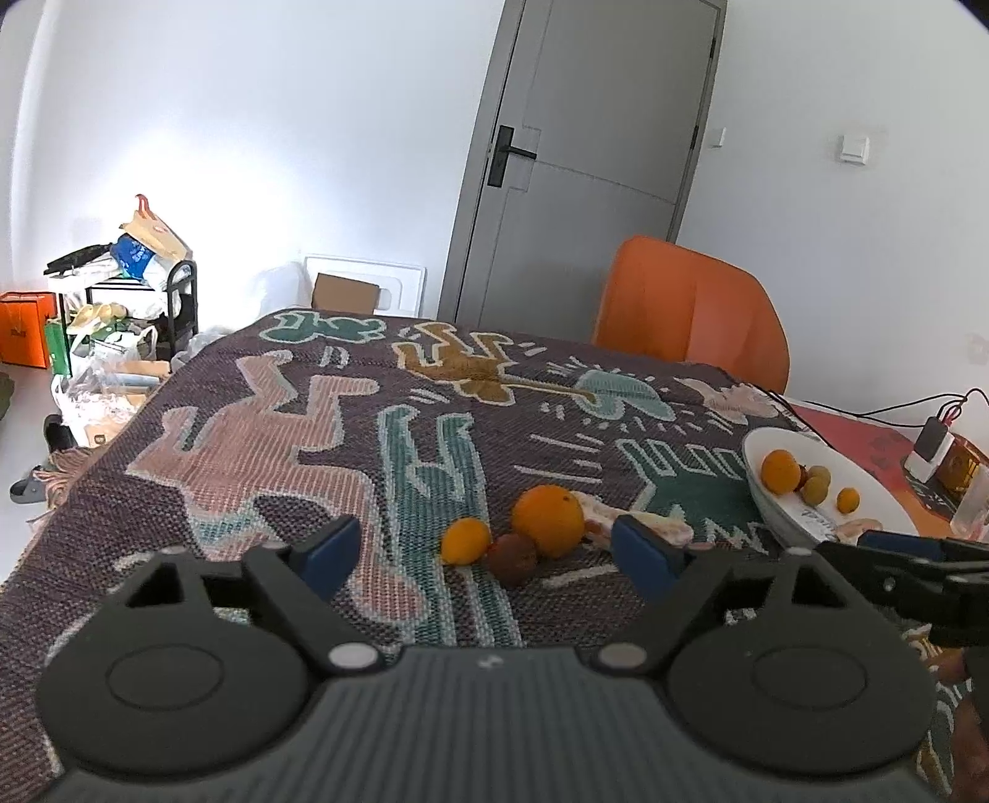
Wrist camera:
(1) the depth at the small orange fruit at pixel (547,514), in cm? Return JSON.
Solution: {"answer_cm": 23.3}
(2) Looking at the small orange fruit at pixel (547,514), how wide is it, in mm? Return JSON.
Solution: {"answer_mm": 41}
